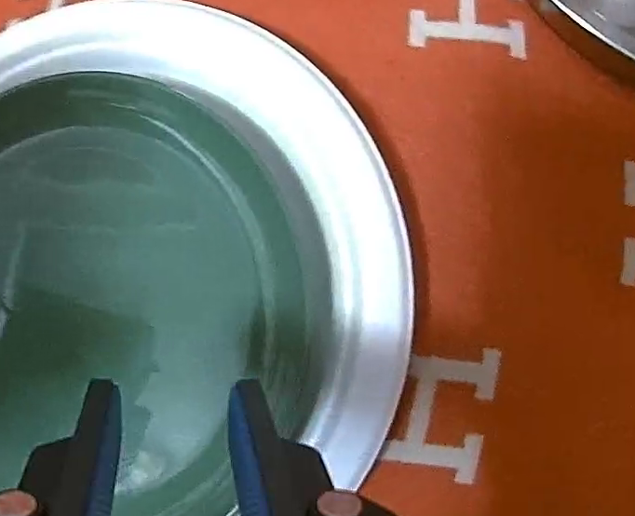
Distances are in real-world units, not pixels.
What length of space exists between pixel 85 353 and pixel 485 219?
14.0 cm

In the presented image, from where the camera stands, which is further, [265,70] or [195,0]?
[195,0]

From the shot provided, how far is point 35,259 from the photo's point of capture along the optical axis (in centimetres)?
18.0

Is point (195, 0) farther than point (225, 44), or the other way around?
point (195, 0)

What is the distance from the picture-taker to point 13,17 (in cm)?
21.1

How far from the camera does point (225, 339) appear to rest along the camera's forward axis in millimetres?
174

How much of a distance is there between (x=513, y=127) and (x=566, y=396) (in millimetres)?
91

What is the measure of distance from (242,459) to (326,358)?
0.065 meters

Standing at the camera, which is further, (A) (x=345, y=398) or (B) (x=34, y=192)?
(B) (x=34, y=192)

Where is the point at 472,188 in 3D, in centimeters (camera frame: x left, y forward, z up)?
(-5.3, 18.5, 2.2)

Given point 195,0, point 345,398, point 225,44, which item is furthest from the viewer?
point 195,0

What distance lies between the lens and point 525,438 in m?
0.170

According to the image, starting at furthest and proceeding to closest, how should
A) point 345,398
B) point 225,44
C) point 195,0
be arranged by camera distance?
point 195,0 > point 225,44 > point 345,398

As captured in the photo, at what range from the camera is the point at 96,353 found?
17.5cm

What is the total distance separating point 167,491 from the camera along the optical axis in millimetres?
165

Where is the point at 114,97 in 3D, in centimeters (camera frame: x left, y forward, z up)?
(6.7, 17.8, 5.5)

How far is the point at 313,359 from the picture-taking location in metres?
0.165

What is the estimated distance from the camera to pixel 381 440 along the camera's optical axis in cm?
15.7

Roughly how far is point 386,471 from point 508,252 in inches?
3.12

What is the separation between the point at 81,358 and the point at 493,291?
0.449 feet

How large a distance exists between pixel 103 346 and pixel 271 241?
0.065m

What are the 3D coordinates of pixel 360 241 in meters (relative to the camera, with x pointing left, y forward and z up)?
(-0.013, 0.167, 0.005)

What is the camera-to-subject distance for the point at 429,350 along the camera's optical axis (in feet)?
0.581
